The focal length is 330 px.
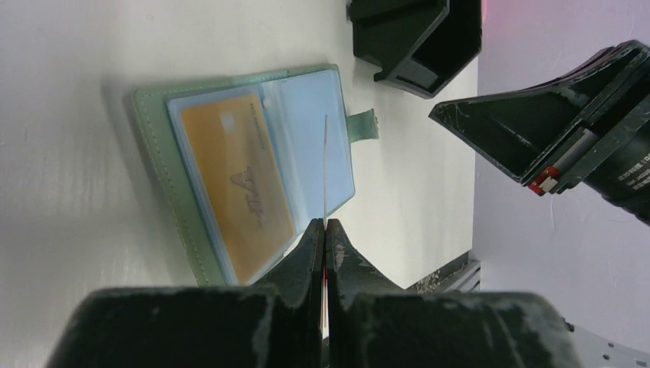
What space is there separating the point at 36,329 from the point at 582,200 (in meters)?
0.767

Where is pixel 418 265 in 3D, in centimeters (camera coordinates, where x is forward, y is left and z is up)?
(41.6, -11.1, -10.2)

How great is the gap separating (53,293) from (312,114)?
0.156m

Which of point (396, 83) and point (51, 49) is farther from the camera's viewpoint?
point (396, 83)

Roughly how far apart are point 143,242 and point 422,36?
216mm

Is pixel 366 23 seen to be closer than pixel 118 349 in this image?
No

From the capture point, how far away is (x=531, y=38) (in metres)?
0.663

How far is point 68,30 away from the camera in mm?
116

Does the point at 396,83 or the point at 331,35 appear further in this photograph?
the point at 396,83

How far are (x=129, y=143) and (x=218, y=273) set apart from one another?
0.216 ft

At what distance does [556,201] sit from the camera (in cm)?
64.4

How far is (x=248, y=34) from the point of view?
0.183m

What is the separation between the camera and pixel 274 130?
190mm

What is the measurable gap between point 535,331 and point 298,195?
184mm

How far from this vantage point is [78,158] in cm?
12.0

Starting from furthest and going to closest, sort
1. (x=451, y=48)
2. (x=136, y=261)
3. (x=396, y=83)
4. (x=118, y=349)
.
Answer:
(x=451, y=48) → (x=396, y=83) → (x=136, y=261) → (x=118, y=349)

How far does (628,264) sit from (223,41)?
0.743 m

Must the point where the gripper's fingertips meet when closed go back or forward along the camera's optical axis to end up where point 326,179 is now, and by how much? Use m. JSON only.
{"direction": "forward", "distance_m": 0.083}

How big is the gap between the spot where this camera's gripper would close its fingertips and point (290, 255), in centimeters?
5.1

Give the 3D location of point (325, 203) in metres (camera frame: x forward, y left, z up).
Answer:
(0.232, 0.003, -0.013)

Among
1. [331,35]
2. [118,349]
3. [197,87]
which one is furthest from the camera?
[331,35]

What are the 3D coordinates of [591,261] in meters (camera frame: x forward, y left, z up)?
(0.611, -0.487, -0.142)

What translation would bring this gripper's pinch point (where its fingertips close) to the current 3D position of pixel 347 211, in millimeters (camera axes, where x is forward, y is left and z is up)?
(124, -16, -4)

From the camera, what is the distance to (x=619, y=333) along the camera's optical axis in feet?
1.934

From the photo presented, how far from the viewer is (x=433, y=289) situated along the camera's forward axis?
0.485 meters

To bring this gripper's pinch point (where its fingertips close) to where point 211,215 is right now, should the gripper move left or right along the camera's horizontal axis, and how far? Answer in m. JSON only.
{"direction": "left", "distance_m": 0.050}

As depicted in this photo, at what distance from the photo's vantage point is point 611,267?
1.946ft
